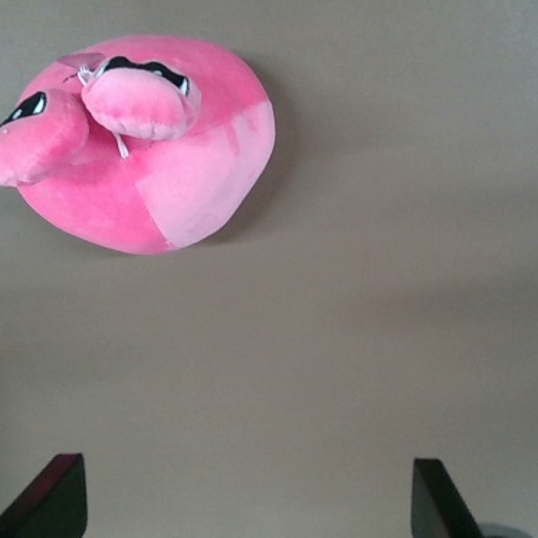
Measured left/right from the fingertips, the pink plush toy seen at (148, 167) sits 7.0 centimetres to the left.
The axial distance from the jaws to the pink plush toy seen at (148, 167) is 17.3 centimetres.
